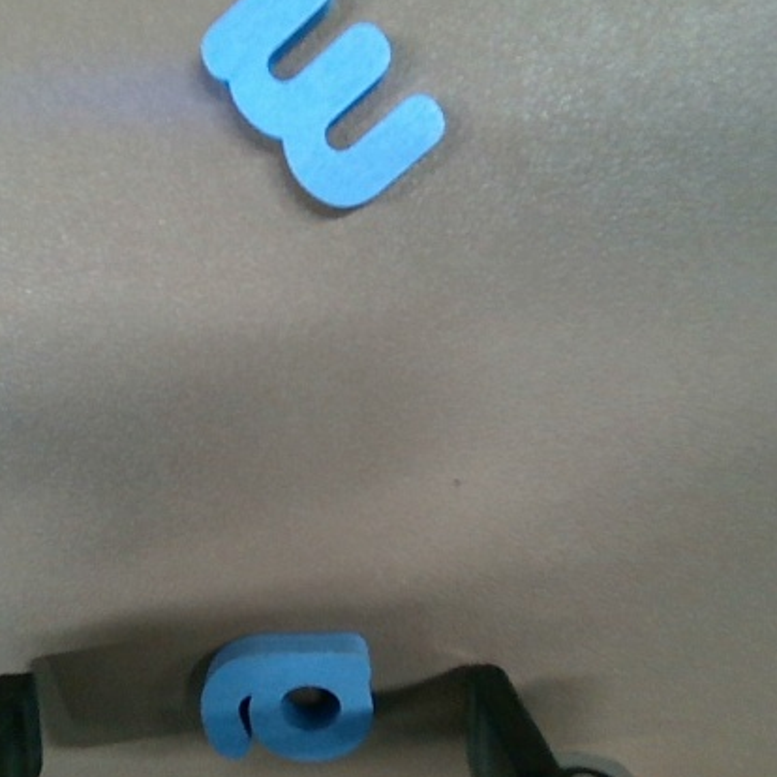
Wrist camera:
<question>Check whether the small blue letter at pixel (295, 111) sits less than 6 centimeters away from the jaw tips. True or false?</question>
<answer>false</answer>
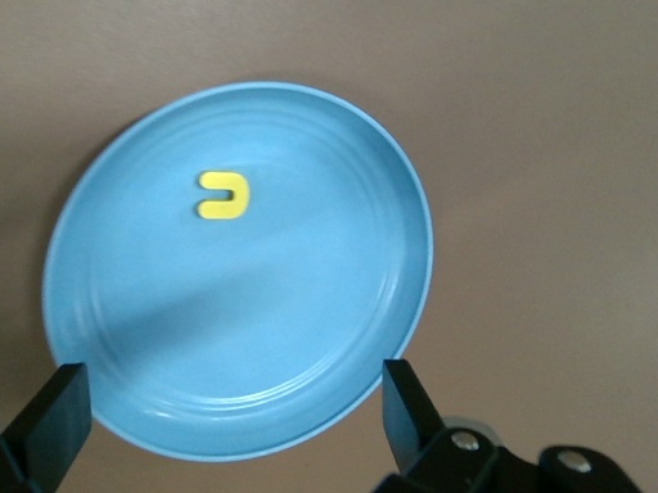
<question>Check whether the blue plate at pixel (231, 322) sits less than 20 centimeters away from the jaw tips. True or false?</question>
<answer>true</answer>
